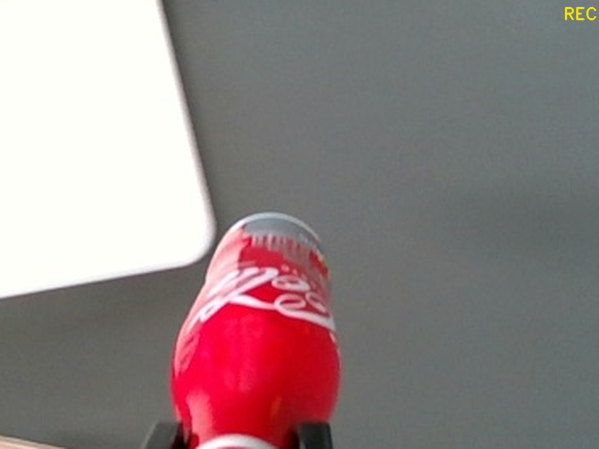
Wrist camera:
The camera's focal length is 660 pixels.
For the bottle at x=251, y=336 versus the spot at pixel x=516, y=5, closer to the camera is the bottle at x=251, y=336.
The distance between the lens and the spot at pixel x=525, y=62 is 48.0 cm.
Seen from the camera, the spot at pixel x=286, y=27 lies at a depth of 47.4 cm.
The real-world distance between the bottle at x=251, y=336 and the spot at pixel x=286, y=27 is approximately 35.0 cm.
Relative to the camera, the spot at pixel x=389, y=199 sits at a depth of 50.8 cm.
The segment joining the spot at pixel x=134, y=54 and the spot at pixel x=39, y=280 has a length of 20.0 cm.
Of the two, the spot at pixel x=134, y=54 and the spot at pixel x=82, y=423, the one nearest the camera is the spot at pixel x=134, y=54.
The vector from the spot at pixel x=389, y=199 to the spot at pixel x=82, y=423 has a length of 33.0 cm.
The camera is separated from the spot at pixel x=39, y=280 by 52.7 cm.
